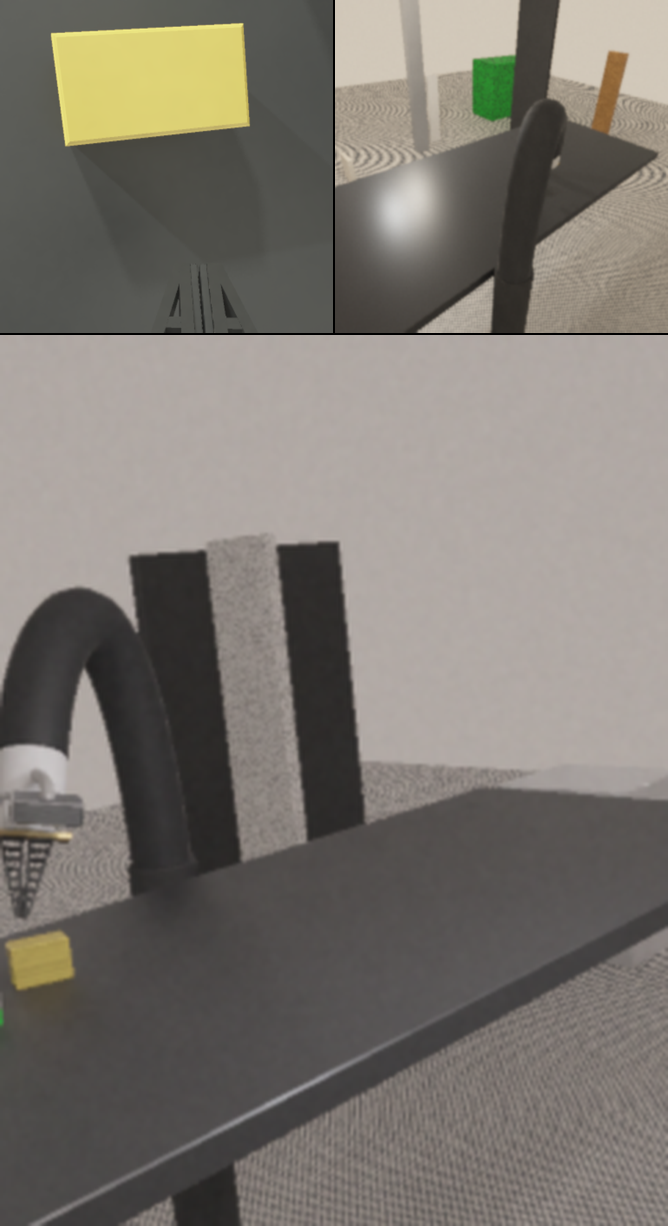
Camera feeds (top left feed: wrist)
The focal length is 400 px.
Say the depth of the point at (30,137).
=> 145 millimeters.
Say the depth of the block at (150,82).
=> 112 millimeters.
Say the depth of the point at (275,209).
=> 173 millimeters.
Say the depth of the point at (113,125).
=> 111 millimeters.
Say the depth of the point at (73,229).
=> 153 millimeters.
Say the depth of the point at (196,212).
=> 164 millimeters.
